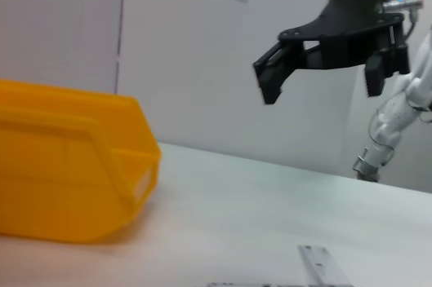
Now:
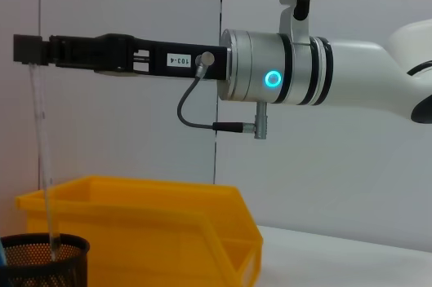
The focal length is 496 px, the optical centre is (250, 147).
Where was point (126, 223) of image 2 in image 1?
[7, 126]
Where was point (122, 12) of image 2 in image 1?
out of view
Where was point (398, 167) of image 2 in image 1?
[302, 91]
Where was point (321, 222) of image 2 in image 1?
[223, 141]
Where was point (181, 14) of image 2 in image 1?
out of view
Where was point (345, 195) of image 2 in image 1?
[248, 116]
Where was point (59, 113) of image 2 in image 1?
out of view
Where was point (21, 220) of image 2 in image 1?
out of view
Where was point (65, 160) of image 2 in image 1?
out of view
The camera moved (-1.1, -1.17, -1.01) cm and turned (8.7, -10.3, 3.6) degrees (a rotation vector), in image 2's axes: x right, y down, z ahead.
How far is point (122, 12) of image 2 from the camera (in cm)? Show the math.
Same point in image 1: out of view, so can't triangulate
Depth: about 64.1 cm
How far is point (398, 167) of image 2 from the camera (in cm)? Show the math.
Same point in image 1: (302, 91)
Lens distortion: small
With the camera's turn undone = (302, 91) rotated by (-8.7, 10.3, -3.6) degrees = (393, 160)
Disparity in y = 160 - 167 = -7 px, too small to triangulate
Depth: about 79.9 cm
